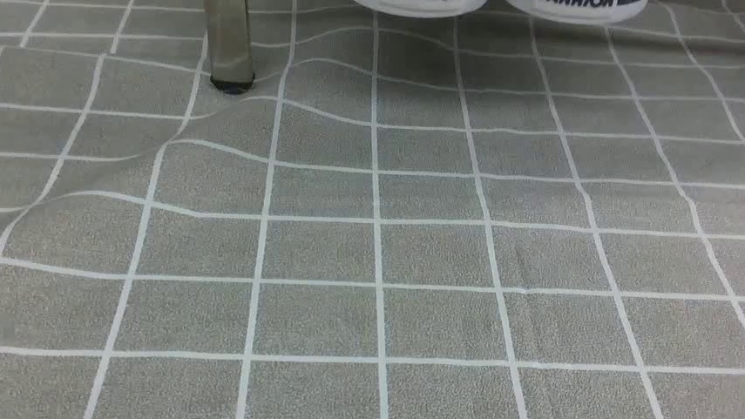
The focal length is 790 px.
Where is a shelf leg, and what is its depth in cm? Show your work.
Location: (228, 37)
Endpoints: (208, 41), (251, 37)
Size in pixels = √((251 − 208)² + (41 − 37)²) = 43 px
Actual size ≈ 2.1 cm
Depth = focal length × actual size ÷ size in pixels = 790 × 2.1 ÷ 43 = 38.6 cm
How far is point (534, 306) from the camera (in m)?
0.31
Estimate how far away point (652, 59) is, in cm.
47.0
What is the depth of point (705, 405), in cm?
28.0
